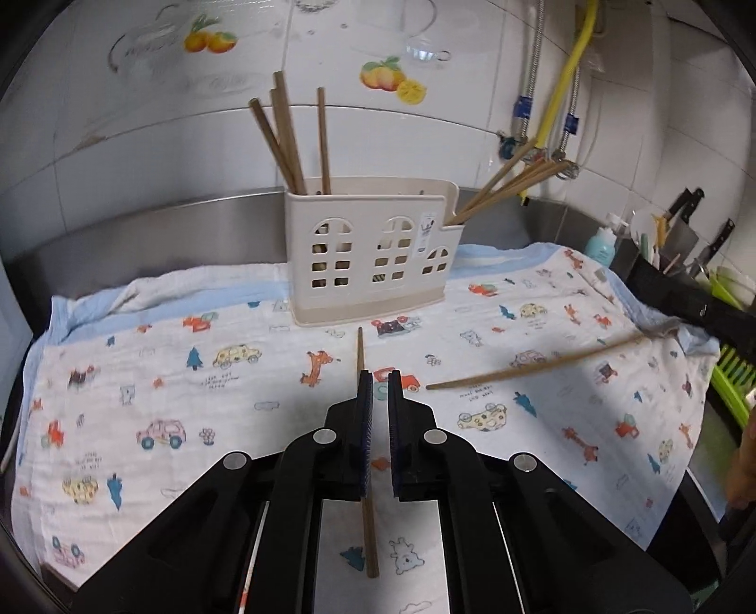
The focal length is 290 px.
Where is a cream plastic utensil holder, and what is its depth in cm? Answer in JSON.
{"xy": [371, 248], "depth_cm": 27.3}
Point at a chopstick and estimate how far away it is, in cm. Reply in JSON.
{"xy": [321, 137], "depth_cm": 24.8}
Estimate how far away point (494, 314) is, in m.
0.363
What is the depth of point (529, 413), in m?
0.242
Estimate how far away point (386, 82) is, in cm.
30.3
